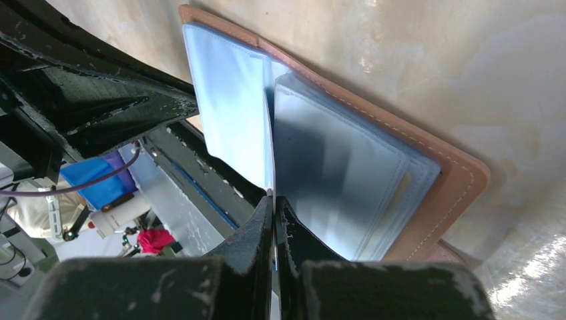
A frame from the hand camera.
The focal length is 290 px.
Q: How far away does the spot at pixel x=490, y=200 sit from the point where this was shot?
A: The spot at pixel x=490, y=200 is at a depth of 3.3 inches.
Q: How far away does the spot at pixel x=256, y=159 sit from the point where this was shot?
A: The spot at pixel x=256, y=159 is at a depth of 6.6 inches.
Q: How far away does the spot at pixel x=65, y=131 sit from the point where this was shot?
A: The spot at pixel x=65, y=131 is at a depth of 6.2 inches.
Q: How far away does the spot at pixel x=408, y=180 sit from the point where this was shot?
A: The spot at pixel x=408, y=180 is at a depth of 3.8 inches.
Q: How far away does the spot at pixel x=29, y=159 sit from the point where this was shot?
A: The spot at pixel x=29, y=159 is at a depth of 5.9 inches.
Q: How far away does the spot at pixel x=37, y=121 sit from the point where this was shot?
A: The spot at pixel x=37, y=121 is at a depth of 5.7 inches.
